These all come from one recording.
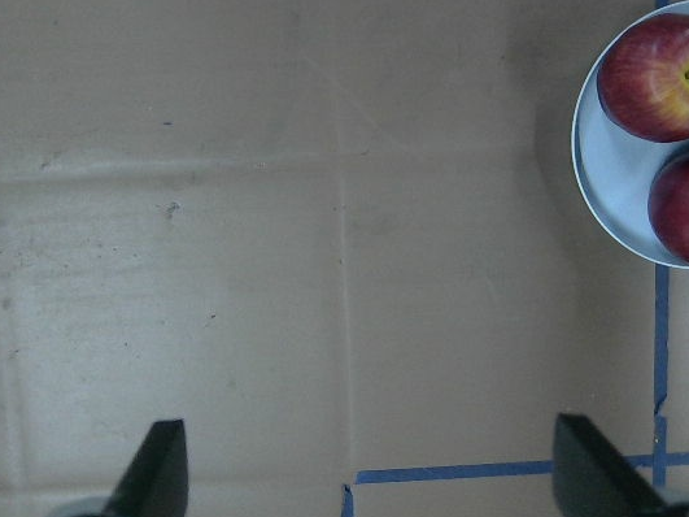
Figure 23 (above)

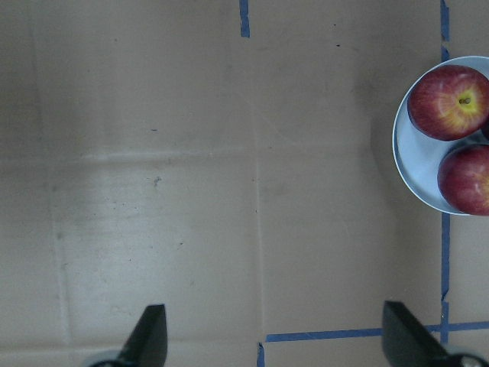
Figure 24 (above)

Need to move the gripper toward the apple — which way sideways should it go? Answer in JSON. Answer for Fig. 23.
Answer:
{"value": "right"}
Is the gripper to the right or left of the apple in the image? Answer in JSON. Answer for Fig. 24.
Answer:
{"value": "left"}
